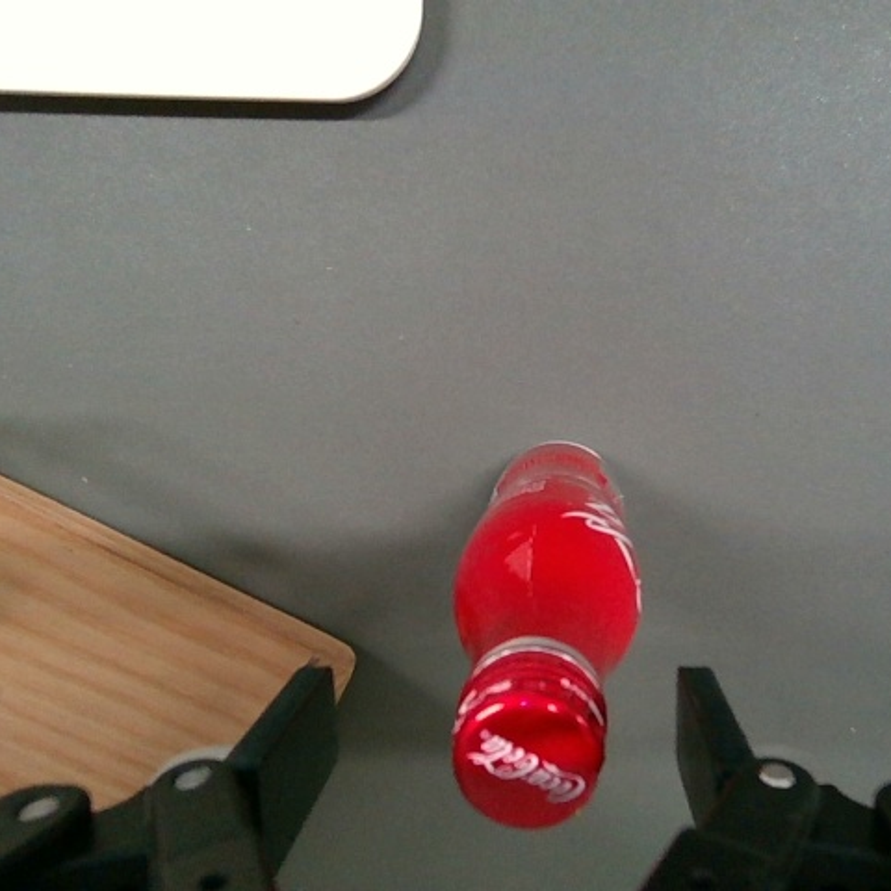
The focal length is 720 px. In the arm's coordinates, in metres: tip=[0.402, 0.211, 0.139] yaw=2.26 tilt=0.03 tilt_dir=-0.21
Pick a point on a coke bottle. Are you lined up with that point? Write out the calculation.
Coke bottle: pixel (546, 602)
Spot straight below the gripper: (496, 692)
Error right in the picture ≈ 0.011 m
Error up in the picture ≈ 0.015 m
Picture right, in the arm's axes = (cos(yaw), sin(yaw)) = (cos(2.26), sin(2.26)) = (-0.636, 0.772)
Picture up, in the arm's axes = (-sin(yaw), cos(yaw)) = (-0.772, -0.636)
Move = error right × picture right + error up × picture up = 0.011 × (-0.636, 0.772) + 0.015 × (-0.772, -0.636) = (-0.019, -0.001) m
Goal = tip + move = (0.402, 0.211) + (-0.019, -0.001) = (0.383, 0.210) m
Length of the move = √((-0.019)² + (-0.001)²) = 0.019 m
Lined up (within 0.02 m)? 0.019 < 0.02, so yes
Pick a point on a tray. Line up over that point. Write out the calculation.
Tray: pixel (338, 45)
Spot straight below the gripper: (496, 692)
Error right in the picture ≈ -0.070 m
Error up in the picture ≈ 0.190 m
Picture right, in the arm's axes = (cos(yaw), sin(yaw)) = (cos(2.26), sin(2.26)) = (-0.636, 0.772)
Picture up, in the arm's axes = (-sin(yaw), cos(yaw)) = (-0.772, -0.636)
Move = error right × picture right + error up × picture up = -0.070 × (-0.636, 0.772) + 0.190 × (-0.772, -0.636) = (-0.102, -0.175) m
Goal = tip + move = (0.402, 0.211) + (-0.102, -0.175) = (0.300, 0.036) m
Length of the move = √((-0.102)² + (-0.175)²) = 0.203 m
Lined up to begin with (within 0.02 m)? 0.203 ≥ 0.02, so no
